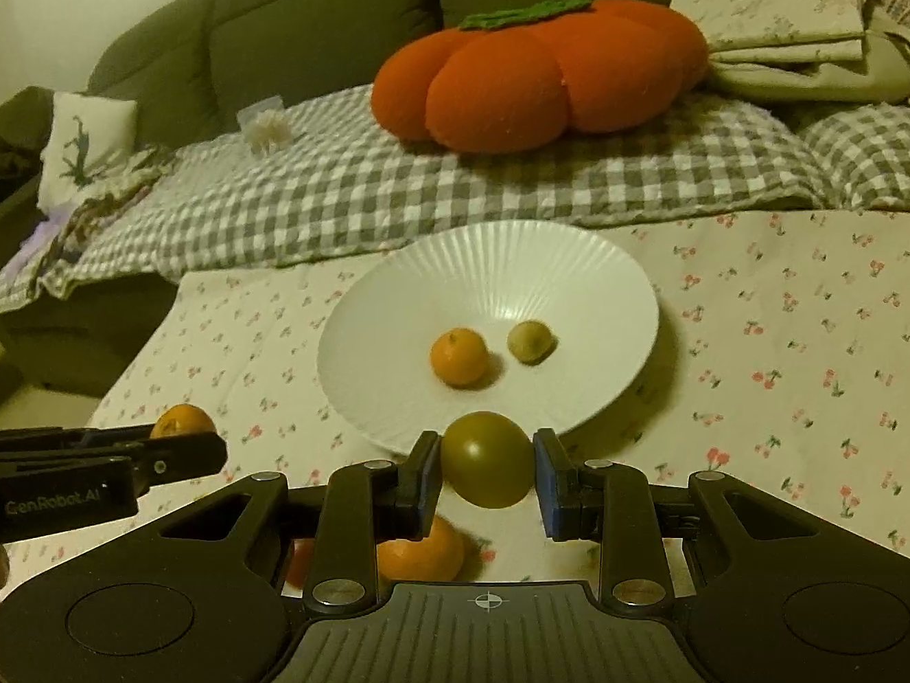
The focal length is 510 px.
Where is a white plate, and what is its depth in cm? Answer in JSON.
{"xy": [487, 276], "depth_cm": 37.4}
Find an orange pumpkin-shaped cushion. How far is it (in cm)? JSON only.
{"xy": [506, 84], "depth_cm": 39.5}
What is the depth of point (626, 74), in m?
0.384
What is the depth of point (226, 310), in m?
0.477
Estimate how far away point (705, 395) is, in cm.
27.3
